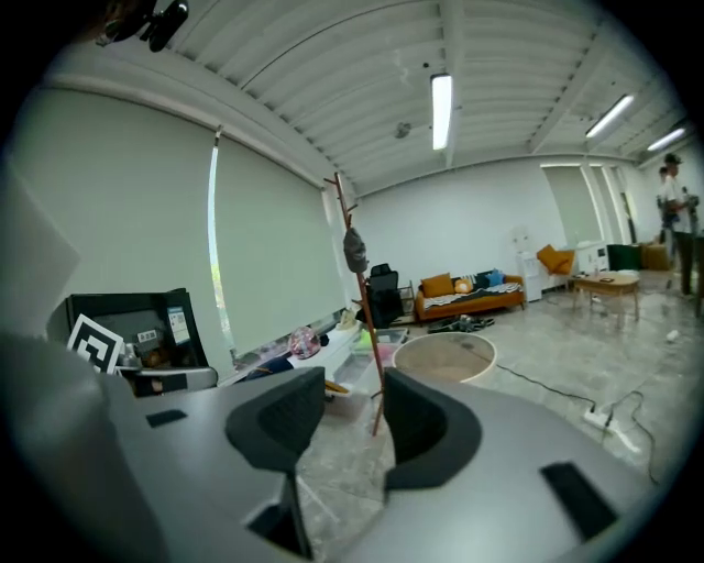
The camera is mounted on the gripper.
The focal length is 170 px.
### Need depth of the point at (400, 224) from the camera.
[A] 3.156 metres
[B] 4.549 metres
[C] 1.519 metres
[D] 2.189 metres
[A] 3.156 metres

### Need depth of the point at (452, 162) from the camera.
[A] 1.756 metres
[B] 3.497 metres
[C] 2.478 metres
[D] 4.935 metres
[C] 2.478 metres

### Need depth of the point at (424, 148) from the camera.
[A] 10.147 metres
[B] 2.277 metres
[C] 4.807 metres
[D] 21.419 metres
[B] 2.277 metres

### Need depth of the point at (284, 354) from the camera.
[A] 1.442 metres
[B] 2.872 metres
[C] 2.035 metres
[A] 1.442 metres

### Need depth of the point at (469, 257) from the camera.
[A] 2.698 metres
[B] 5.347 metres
[A] 2.698 metres

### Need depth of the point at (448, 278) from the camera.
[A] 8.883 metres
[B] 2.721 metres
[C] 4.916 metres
[B] 2.721 metres

